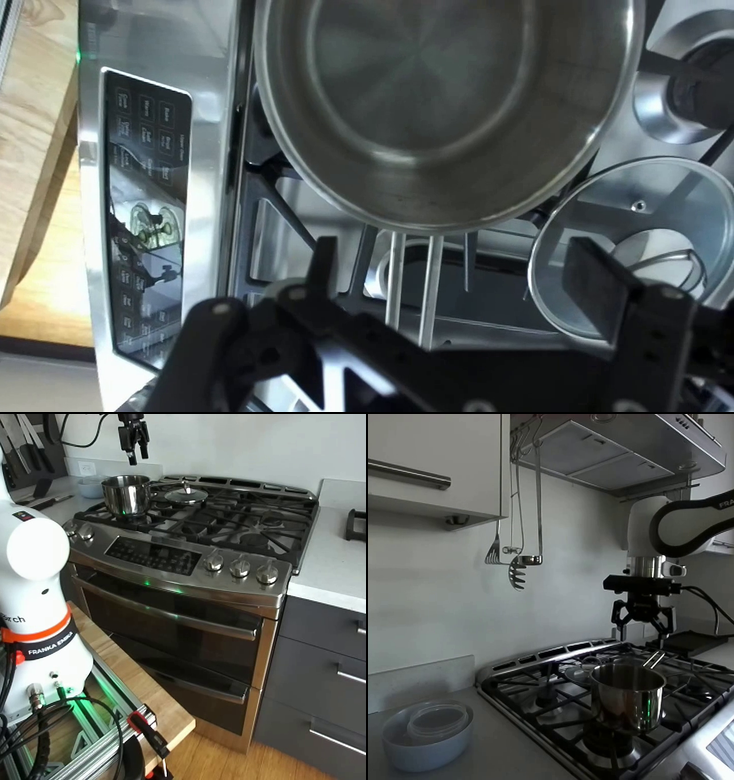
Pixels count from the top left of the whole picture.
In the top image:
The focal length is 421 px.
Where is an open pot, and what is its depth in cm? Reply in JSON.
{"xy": [436, 115], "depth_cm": 29.1}
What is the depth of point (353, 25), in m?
0.271
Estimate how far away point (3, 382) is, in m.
1.455
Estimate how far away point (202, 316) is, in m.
0.103
